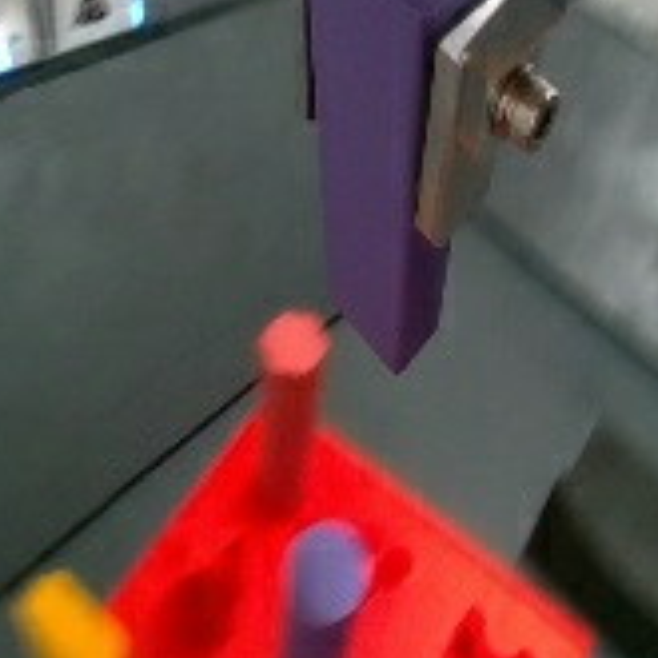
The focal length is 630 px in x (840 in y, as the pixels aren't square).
### What depth does the camera see the spot at pixel 624,520 at?
46.2 cm, roughly.

### Estimate the camera's range to the spot at pixel 57,77.
The spot at pixel 57,77 sits about 41.0 cm away.

### how far the spot at pixel 105,297 from the spot at pixel 141,396
Estimated: 5.8 cm.

### please estimate depth for the spot at pixel 125,332
43.6 cm, roughly.

### What's the depth to the spot at pixel 281,580?
Its depth is about 36.3 cm.

